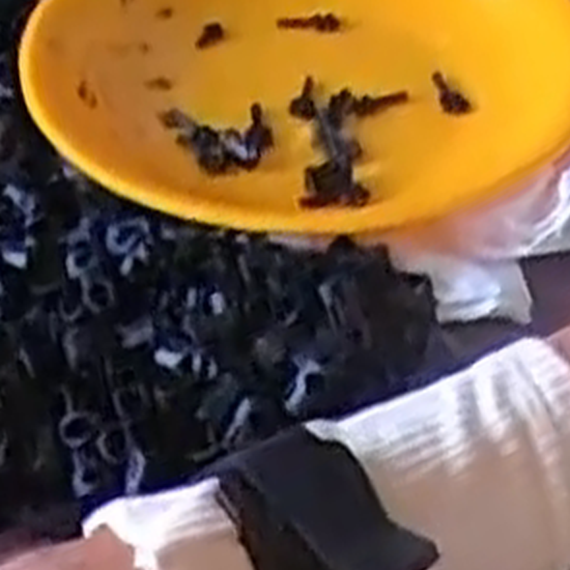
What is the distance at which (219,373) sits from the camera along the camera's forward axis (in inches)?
18.95

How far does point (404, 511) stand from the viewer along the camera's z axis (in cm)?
34.9

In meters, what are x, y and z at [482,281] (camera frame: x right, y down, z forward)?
(0.075, -0.001, 0.549)

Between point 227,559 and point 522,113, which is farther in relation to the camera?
point 522,113

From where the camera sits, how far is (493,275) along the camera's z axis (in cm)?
55.2

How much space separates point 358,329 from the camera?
0.507 m

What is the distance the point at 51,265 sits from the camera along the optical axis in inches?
20.80

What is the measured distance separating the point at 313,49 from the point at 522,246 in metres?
0.180

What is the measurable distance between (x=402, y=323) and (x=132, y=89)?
7.98 inches

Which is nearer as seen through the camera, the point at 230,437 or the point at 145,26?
the point at 230,437

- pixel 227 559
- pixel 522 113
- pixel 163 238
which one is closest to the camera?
pixel 227 559

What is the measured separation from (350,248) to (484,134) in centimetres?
12.2

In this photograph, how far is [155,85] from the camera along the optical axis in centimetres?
66.0

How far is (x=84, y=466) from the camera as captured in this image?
0.460 meters

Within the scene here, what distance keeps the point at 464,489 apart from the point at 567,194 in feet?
0.780

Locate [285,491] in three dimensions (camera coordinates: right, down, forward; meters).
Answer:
(0.000, 0.048, 0.336)

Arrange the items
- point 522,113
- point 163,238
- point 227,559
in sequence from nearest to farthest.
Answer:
point 227,559
point 163,238
point 522,113

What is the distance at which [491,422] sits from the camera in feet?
1.205

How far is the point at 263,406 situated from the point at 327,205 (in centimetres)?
13.0

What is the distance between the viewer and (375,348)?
506mm

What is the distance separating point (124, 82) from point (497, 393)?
0.331m

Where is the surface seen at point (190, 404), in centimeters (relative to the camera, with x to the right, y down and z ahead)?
(-3.1, 3.9, 47.5)

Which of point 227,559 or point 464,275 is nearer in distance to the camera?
point 227,559
